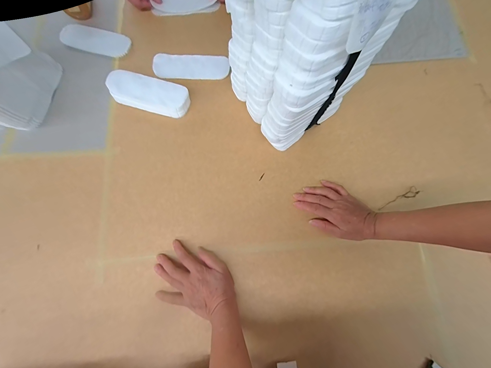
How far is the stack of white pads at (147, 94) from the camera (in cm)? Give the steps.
Edges: (105, 82), (189, 105)
True size ~ 20.8 cm
Size in pixels = sqrt((189 - 105)**2 + (105 - 82)**2) = 87 px
Focal length ~ 220 px
Depth = focal length * true size / size in pixels = 220 * 20.8 / 87 = 52.6 cm
